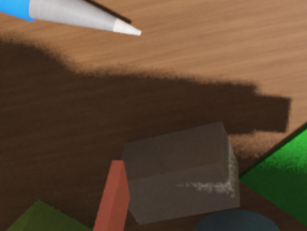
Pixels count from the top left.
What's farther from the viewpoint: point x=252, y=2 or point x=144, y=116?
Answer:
Point x=144, y=116
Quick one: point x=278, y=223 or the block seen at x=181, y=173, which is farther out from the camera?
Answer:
Point x=278, y=223
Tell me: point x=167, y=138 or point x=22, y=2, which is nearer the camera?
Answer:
Point x=22, y=2
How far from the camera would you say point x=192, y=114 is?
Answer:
Approx. 18.3 centimetres
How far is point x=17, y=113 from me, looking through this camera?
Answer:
Approx. 19.7 centimetres
